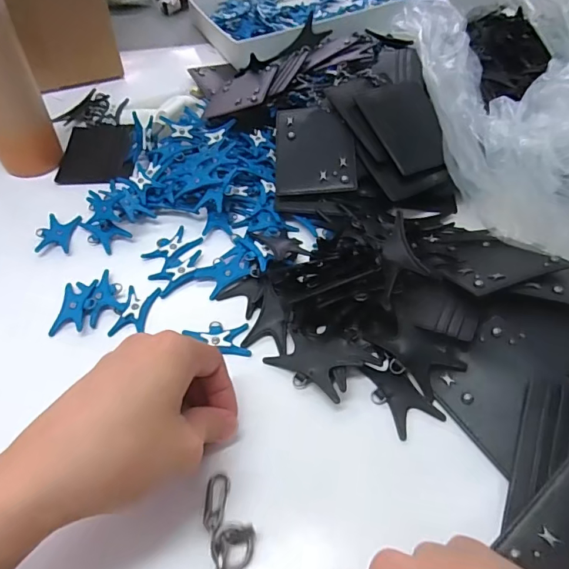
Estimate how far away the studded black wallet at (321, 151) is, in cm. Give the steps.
Opposite edges: (316, 106), (316, 194)
Physical size ≈ 8.4 cm
Size in pixels = 194 − 106 = 88 px
Focal length ≈ 460 px
Depth = focal length × physical size ÷ size in pixels = 460 × 8.4 ÷ 88 = 43.9 cm
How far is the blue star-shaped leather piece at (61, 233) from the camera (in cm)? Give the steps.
Opposite edges: (35, 252), (81, 216)
Physical size ≈ 5.3 cm
Size in pixels = √((81 − 35)² + (252 − 216)²) = 58 px
Depth = focal length × physical size ÷ size in pixels = 460 × 5.3 ÷ 58 = 42.0 cm
